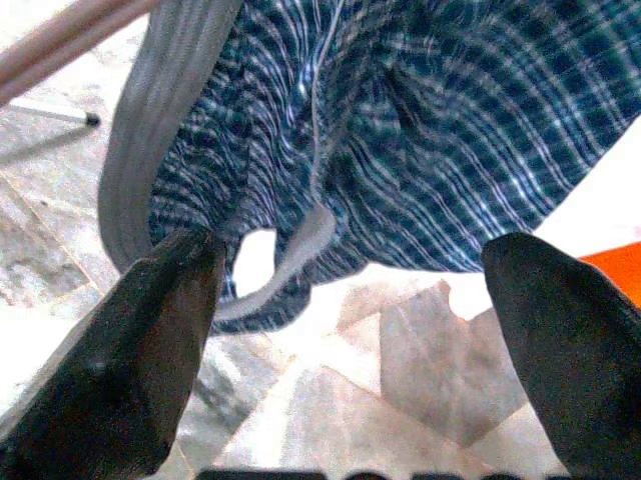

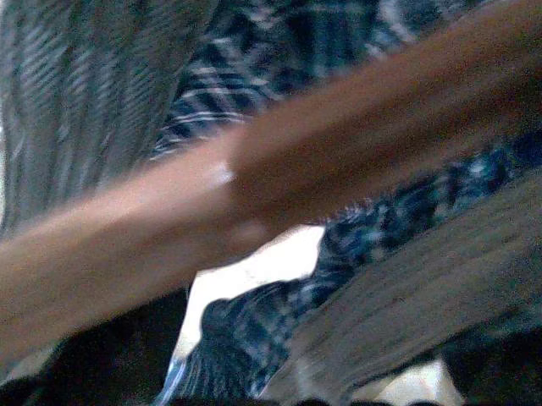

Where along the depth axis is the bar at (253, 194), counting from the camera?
I'd estimate 7.4 cm.
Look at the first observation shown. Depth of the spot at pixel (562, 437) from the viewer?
Estimated at 7.0 cm.
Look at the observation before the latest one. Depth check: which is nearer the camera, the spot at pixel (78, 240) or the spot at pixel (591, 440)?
Pretty sure it's the spot at pixel (591, 440).
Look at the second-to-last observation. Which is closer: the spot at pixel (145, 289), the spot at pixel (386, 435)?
It looks like the spot at pixel (145, 289) is nearer.
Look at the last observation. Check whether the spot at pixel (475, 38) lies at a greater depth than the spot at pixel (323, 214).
yes
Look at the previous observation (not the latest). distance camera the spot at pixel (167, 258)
Around 7.6 cm.
